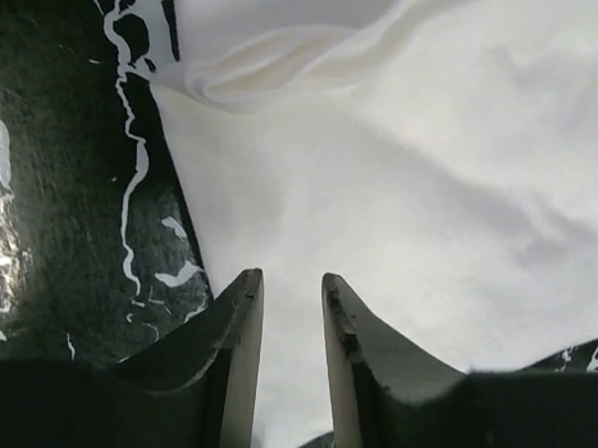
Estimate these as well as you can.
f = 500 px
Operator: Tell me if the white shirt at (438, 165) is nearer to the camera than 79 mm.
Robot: Nope
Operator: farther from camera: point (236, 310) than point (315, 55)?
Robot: Nope
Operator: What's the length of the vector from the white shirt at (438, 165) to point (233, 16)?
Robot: 95 mm
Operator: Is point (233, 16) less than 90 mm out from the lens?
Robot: Nope
